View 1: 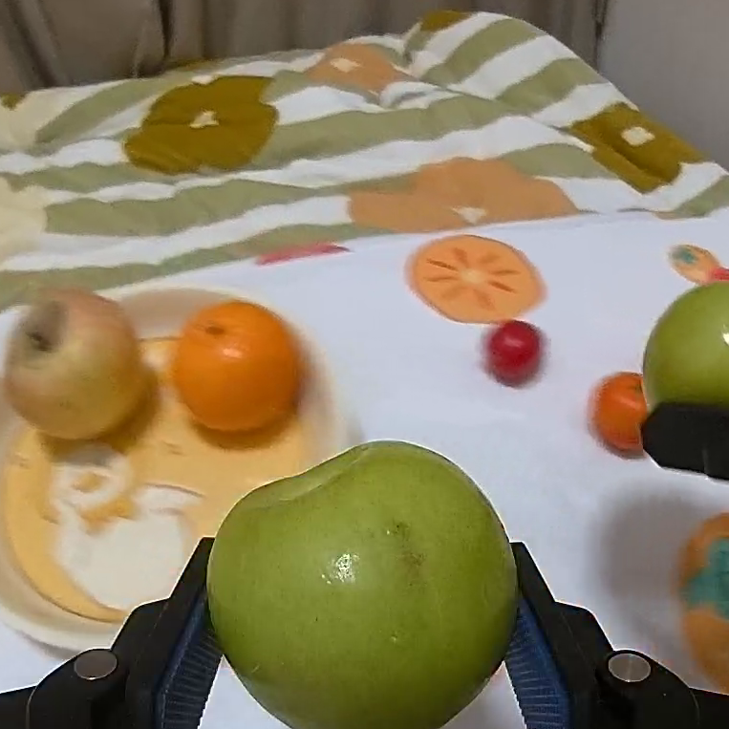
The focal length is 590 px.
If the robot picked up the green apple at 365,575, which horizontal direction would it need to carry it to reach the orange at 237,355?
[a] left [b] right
[a] left
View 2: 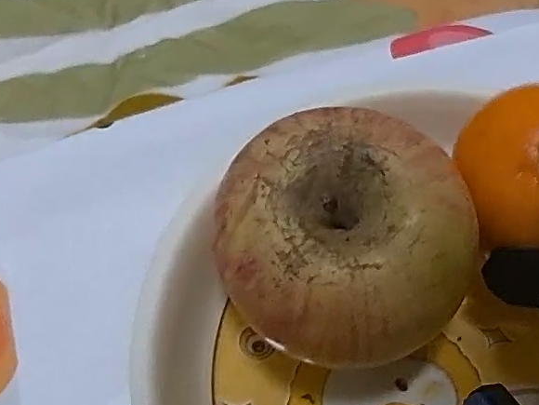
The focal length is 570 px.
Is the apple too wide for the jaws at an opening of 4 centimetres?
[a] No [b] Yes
[b] Yes
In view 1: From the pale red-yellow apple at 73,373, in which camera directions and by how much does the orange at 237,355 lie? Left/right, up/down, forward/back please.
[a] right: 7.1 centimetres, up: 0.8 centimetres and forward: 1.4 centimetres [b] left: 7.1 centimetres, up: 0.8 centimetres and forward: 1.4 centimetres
[a] right: 7.1 centimetres, up: 0.8 centimetres and forward: 1.4 centimetres
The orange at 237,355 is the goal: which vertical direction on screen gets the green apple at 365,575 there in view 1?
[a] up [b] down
[a] up
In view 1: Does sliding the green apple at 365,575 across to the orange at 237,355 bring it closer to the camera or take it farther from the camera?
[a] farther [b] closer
[a] farther
